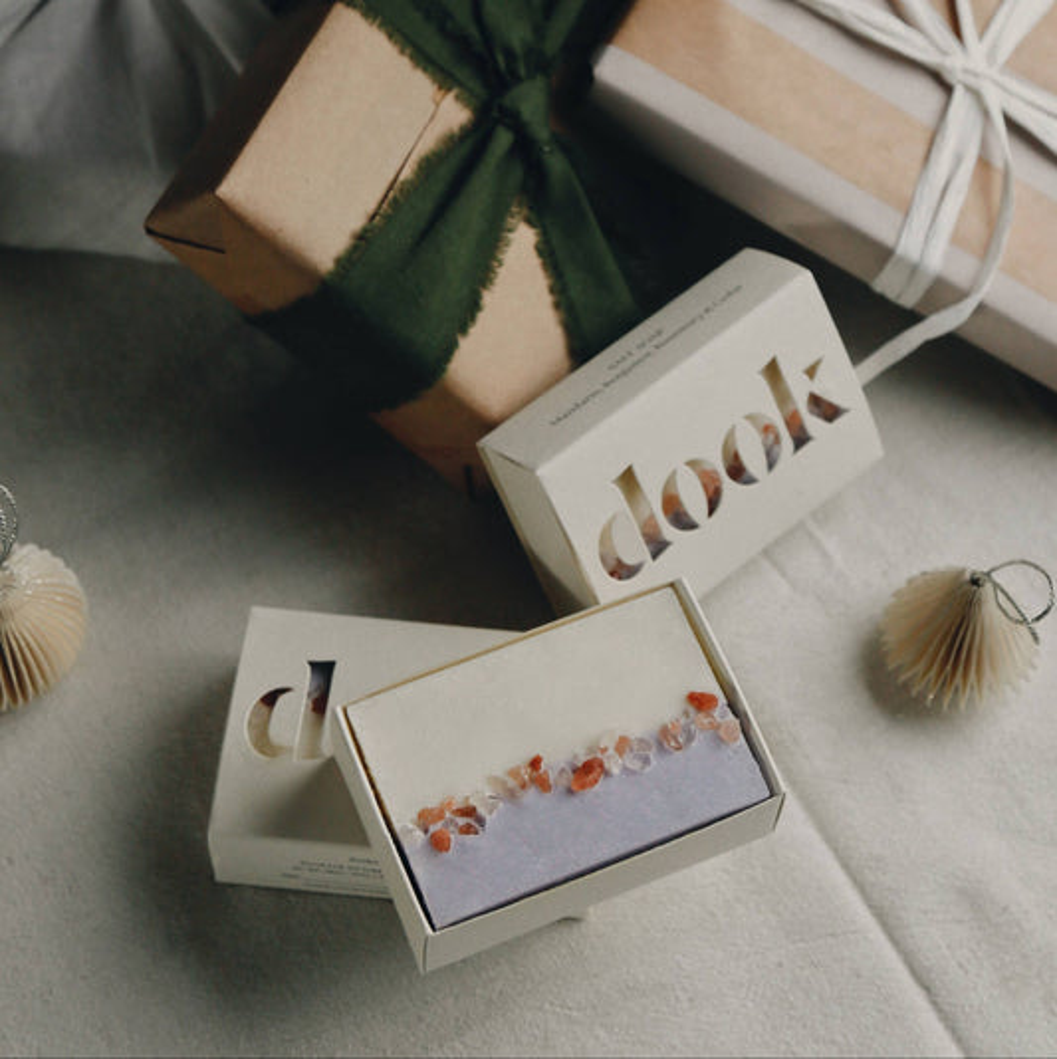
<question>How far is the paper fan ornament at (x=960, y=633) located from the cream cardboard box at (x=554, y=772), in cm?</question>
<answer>12.6 centimetres</answer>
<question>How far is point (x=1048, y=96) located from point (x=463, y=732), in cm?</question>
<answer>22.4 centimetres</answer>
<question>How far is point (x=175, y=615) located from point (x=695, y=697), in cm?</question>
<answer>15.3 centimetres</answer>
